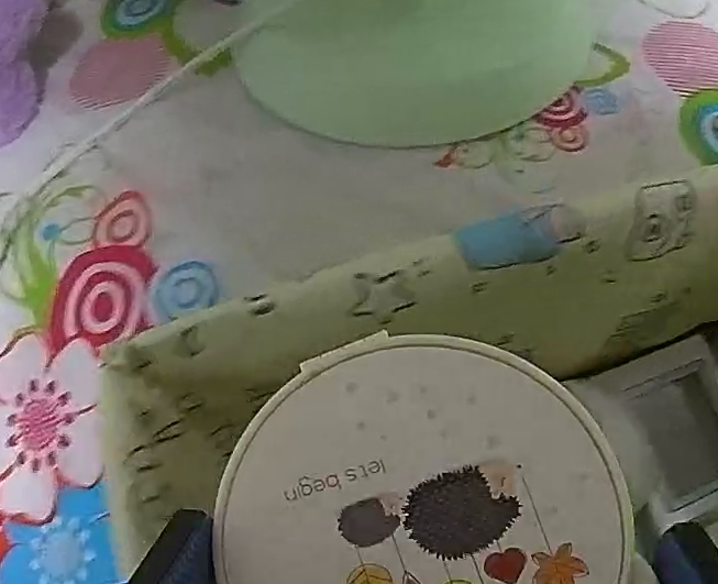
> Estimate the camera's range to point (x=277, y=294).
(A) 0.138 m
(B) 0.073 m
A
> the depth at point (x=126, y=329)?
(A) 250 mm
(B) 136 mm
A
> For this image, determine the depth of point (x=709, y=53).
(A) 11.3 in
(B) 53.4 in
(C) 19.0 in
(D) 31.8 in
A
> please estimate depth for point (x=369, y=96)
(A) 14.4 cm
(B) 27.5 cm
B
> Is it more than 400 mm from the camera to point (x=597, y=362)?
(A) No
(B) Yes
A
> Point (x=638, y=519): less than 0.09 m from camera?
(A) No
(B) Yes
A
